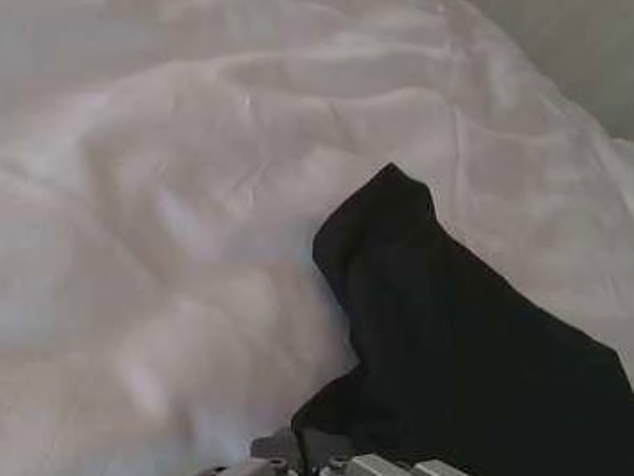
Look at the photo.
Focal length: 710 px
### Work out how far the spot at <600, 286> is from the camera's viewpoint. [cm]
61 cm.

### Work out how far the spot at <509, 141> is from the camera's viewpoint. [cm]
76 cm.

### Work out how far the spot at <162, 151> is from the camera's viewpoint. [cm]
29 cm.

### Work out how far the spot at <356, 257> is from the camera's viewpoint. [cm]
31 cm.

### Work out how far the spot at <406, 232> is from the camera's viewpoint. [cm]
33 cm.

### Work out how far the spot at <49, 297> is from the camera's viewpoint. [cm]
20 cm.

